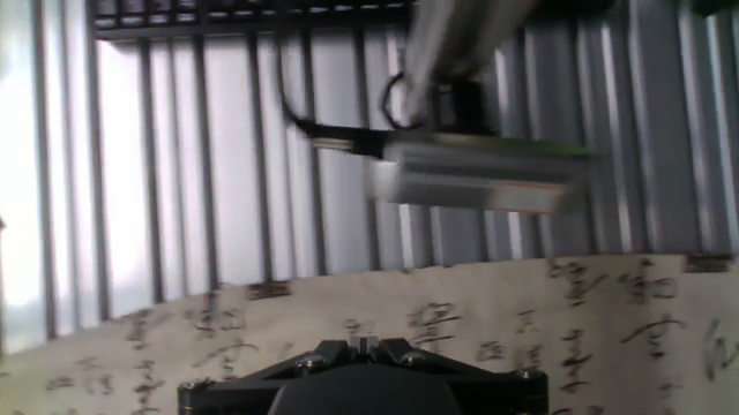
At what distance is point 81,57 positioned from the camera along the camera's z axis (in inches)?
15.32

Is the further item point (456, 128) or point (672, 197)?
point (672, 197)

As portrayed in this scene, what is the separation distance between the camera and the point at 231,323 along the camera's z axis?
368 mm

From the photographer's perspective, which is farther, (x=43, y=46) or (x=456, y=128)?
(x=43, y=46)

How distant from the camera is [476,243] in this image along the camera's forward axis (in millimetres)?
383

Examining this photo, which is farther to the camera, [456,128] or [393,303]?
[393,303]

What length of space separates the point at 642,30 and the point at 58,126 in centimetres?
43.9

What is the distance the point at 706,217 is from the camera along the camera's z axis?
38.4 cm

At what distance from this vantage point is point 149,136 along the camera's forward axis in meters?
0.386

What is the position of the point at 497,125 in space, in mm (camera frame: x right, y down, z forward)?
(92, -58, 387)

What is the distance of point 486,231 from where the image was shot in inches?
15.09

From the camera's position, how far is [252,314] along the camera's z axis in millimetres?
370

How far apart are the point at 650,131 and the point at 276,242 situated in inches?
11.32

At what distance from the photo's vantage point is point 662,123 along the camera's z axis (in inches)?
15.25

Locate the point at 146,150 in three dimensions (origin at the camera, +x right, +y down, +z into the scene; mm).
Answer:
(-167, -39, 386)

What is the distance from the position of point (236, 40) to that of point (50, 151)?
6.26 inches

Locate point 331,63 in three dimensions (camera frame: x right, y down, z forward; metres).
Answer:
(-0.031, -0.104, 0.389)

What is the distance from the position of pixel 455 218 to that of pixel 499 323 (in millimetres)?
81

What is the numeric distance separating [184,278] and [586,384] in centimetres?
29.8

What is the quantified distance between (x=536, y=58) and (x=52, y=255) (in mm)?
384

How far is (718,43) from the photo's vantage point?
39.0 cm
